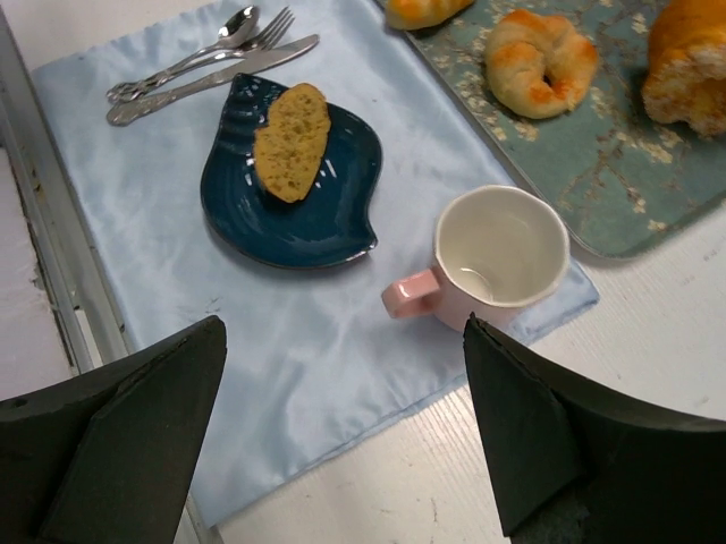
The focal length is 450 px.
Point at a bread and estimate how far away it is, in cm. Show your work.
Position in the image: (292, 138)
Edges: (257, 129), (325, 152)
Size in pixels = √((325 - 257)² + (152 - 129)²) = 72 px
Actual size ≈ 6.2 cm
Distance from the camera = focal length · actual size / size in pixels = 450 · 6.2 / 72 = 38.8 cm
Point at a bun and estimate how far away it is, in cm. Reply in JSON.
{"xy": [692, 58], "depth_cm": 35.4}
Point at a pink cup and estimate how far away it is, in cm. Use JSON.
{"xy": [499, 255], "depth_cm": 33.6}
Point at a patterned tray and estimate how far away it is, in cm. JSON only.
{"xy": [635, 204], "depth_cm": 40.2}
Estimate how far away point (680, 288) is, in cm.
37.9
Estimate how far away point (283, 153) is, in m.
0.367
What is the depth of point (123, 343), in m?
0.358
